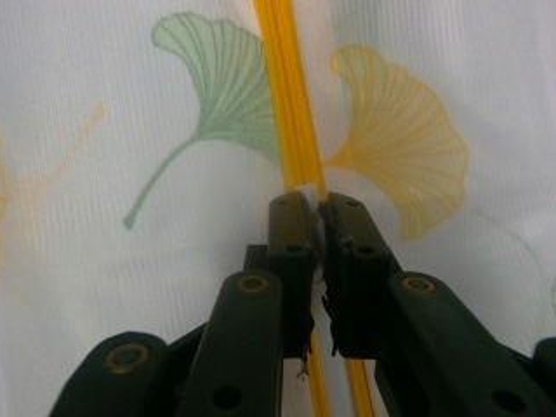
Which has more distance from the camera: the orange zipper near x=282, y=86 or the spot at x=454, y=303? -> orange zipper near x=282, y=86
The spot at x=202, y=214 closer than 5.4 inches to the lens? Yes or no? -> Yes
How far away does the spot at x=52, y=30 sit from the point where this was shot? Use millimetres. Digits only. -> 107
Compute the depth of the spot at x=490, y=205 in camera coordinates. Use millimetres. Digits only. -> 122
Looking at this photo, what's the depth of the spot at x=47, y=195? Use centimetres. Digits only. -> 11.0
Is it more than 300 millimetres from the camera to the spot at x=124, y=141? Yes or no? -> No
